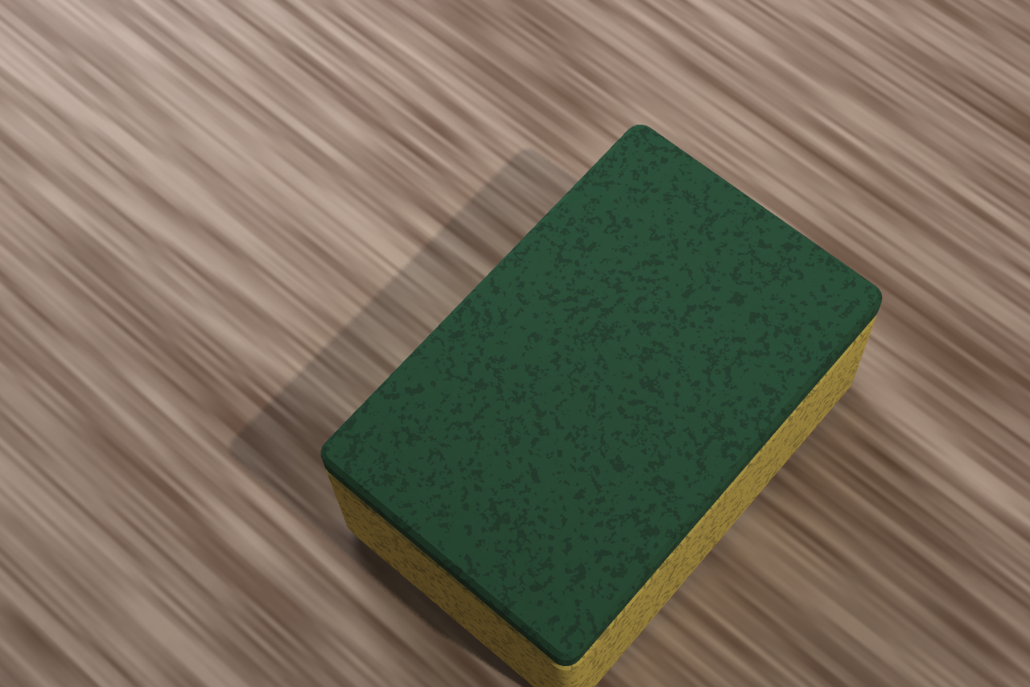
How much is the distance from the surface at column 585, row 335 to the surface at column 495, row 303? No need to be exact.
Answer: 2 centimetres
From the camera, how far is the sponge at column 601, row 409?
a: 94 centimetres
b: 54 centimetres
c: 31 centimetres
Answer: c
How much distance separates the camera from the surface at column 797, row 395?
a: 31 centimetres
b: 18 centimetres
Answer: a
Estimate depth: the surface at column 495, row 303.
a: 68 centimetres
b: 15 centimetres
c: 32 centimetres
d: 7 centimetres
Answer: c
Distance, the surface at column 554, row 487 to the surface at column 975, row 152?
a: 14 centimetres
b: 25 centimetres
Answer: a
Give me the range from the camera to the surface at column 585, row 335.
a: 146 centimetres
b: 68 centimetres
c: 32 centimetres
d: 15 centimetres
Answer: c
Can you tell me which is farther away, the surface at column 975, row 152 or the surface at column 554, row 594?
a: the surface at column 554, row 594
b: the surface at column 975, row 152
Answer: b
